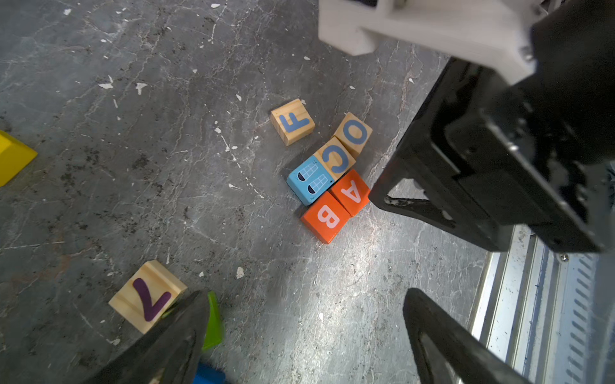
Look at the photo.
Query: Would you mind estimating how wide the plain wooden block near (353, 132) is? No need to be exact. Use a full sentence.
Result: The true width of the plain wooden block near (353, 132) is 1 inch.
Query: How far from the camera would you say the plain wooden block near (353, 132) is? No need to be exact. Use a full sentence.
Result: The plain wooden block near (353, 132) sits 8 inches from the camera.
